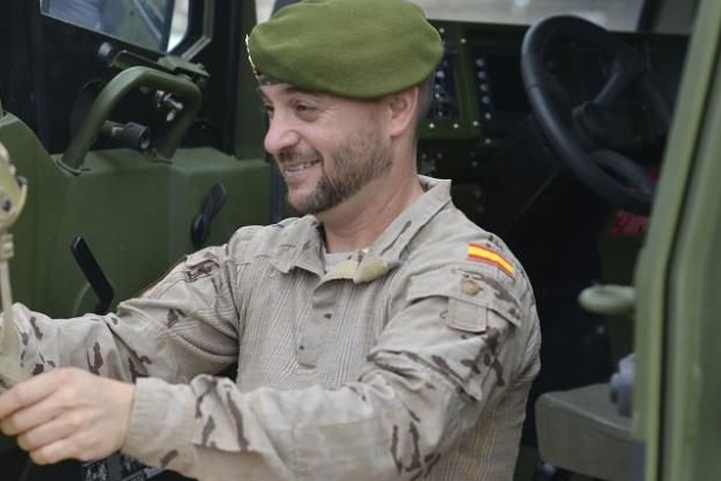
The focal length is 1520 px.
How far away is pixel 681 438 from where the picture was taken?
1626mm

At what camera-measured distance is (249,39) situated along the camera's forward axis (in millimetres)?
2299

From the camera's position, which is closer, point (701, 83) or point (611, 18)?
point (701, 83)

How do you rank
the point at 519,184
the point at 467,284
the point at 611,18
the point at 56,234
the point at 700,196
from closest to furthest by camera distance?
the point at 700,196 → the point at 467,284 → the point at 56,234 → the point at 519,184 → the point at 611,18

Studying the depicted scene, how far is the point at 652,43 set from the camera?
444 cm

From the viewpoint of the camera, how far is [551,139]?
11.1 ft

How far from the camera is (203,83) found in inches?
122

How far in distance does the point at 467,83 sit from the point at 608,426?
4.79 feet

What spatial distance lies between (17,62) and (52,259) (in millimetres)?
345

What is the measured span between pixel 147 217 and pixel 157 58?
1.16 ft

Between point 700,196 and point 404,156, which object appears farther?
point 404,156

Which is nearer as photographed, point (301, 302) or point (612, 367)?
point (301, 302)

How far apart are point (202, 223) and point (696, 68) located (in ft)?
5.01

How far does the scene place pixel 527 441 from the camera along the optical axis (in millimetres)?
3942

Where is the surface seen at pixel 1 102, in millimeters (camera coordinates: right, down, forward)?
(-598, -230, 2532)

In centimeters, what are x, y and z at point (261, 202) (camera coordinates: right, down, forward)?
(-21, -8, 320)

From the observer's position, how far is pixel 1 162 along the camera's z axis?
5.84 feet

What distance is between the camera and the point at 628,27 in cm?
491

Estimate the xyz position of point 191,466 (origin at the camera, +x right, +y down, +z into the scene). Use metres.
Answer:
(-0.21, 0.28, 1.88)

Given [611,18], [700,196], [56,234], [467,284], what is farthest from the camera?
[611,18]

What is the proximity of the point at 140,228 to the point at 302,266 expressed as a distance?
2.07 feet

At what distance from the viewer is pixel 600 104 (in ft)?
12.3

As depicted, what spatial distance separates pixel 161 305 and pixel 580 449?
764 mm
